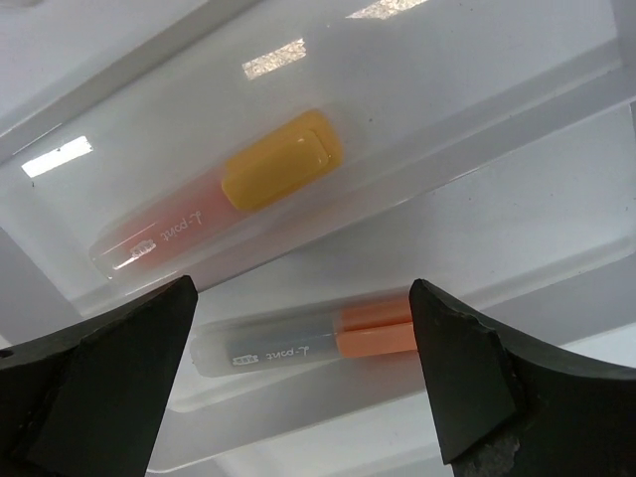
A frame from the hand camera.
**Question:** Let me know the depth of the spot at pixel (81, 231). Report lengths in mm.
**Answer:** 177 mm

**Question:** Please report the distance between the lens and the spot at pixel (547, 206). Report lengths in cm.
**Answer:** 16.1 cm

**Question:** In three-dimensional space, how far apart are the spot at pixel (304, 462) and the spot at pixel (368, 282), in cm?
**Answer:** 13.7 cm

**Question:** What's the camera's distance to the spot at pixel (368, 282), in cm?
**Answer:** 18.2 cm

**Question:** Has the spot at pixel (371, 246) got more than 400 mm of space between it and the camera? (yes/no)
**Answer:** no

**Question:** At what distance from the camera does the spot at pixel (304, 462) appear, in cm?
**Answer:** 24.2 cm

